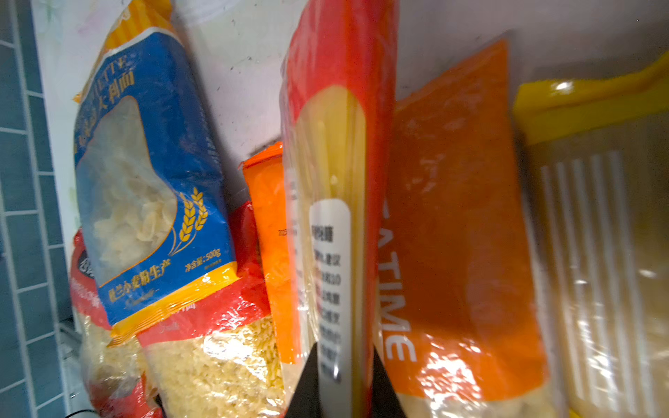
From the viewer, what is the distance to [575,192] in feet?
0.350

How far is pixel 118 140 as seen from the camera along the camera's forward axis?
20.2 cm

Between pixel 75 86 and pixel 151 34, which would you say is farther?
pixel 75 86

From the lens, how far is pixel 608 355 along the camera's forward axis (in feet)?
0.346

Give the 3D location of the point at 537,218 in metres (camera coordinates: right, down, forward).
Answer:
(0.100, 0.000, 0.120)

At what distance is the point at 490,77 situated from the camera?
0.109 m

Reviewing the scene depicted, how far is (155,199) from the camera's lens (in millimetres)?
194

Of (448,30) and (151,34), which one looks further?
(151,34)

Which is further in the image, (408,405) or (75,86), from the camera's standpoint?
(75,86)

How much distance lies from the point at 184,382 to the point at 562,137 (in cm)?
31.4

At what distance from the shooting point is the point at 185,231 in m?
0.186

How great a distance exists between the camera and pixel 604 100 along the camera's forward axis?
0.099 m

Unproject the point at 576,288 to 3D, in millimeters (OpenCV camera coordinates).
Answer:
(111, 31, 111)

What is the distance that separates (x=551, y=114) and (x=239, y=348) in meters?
0.244

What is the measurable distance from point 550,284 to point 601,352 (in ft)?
0.103

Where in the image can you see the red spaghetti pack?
[336,108]

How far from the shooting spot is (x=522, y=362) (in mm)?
106

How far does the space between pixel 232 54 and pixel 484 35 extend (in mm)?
192
